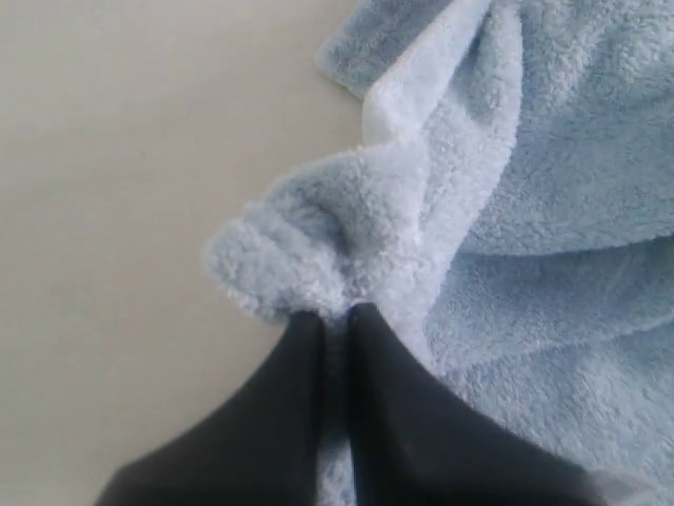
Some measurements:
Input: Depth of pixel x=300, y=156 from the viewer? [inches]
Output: 10.0 in or so.
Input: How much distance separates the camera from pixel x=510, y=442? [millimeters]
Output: The camera is 64 mm from pixel x=510, y=442.
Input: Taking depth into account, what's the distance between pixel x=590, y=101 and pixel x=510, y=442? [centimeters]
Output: Somewhere around 19.8 cm.
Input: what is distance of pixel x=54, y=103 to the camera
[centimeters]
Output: Approximately 25.7 cm.
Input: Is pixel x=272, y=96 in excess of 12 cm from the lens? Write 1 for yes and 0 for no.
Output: 1
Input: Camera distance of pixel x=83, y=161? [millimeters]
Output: Pixel x=83, y=161 sits about 252 mm away.
